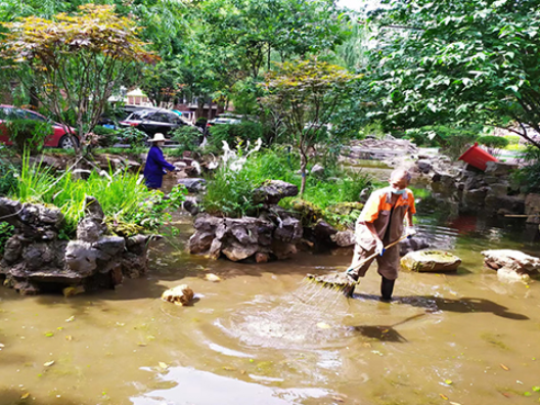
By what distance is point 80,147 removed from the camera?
24.9 feet

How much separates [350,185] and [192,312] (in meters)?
4.94

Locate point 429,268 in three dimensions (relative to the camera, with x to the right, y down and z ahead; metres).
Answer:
(2.30, 0.96, 6.81)

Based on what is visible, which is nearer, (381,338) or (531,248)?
(381,338)

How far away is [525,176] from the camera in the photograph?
41.7ft

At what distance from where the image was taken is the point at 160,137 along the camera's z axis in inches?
310

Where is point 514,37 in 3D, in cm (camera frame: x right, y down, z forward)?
(367, -248, 715)

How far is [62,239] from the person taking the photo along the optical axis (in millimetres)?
5017

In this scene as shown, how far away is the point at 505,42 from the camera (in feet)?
23.3

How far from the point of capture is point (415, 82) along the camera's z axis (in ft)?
26.5

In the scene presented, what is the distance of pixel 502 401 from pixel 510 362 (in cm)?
77

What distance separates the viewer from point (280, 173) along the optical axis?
8.65 m

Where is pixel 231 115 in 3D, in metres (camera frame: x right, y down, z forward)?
(-1.43, -3.24, 16.80)

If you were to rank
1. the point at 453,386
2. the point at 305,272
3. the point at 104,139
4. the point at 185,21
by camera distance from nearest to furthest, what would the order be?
the point at 453,386 < the point at 305,272 < the point at 185,21 < the point at 104,139

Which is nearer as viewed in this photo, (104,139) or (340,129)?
(340,129)

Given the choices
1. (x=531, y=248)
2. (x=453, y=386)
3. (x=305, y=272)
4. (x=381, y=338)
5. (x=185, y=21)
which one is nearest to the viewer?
(x=453, y=386)

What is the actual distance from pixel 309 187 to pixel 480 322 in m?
4.55

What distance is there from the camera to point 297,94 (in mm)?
8136

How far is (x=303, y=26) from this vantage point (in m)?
12.2

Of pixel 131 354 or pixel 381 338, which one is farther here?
pixel 381 338

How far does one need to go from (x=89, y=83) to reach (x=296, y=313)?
547 centimetres

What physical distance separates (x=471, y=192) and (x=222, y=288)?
40.0ft

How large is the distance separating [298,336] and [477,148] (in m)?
13.4
